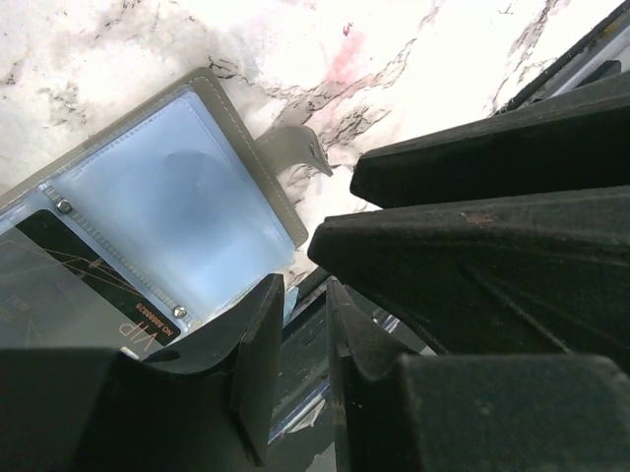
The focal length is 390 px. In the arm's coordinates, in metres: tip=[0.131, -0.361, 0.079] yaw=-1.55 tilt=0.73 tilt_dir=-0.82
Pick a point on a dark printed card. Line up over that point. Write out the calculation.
Dark printed card: at (59, 285)
Going straight down, the gripper lands at: (246, 244)
Gap right in the picture ≈ -0.078 m
Gap up in the picture ≈ 0.000 m
Picture right, in the arm's axes = (cos(yaw), sin(yaw)) = (cos(-1.55), sin(-1.55)) = (0.021, -1.000)
Picture up, in the arm's axes = (-sin(yaw), cos(yaw)) = (1.000, 0.021)
Move = gap right × picture right + gap up × picture up = -0.078 × (0.021, -1.000) + 0.000 × (1.000, 0.021) = (-0.002, 0.078) m
New position = tip + move = (0.131, -0.361) + (-0.002, 0.078) = (0.129, -0.283) m
Distance to move = √((-0.002)² + 0.078²) = 0.078 m
Lined up before moving (within 0.02 m)? 0.078 ≥ 0.02, so no
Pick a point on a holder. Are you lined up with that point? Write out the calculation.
Holder: at (177, 196)
Going straight down, the gripper lands at: (246, 244)
Gap right in the picture ≈ -0.028 m
Gap up in the picture ≈ 0.029 m
Picture right, in the arm's axes = (cos(yaw), sin(yaw)) = (cos(-1.55), sin(-1.55)) = (0.021, -1.000)
Picture up, in the arm's axes = (-sin(yaw), cos(yaw)) = (1.000, 0.021)
Move = gap right × picture right + gap up × picture up = -0.028 × (0.021, -1.000) + 0.029 × (1.000, 0.021) = (0.028, 0.029) m
New position = tip + move = (0.131, -0.361) + (0.028, 0.029) = (0.159, -0.332) m
Distance to move = √(0.028² + 0.029²) = 0.040 m
Lined up (within 0.02 m)? 0.040 ≥ 0.02, so no
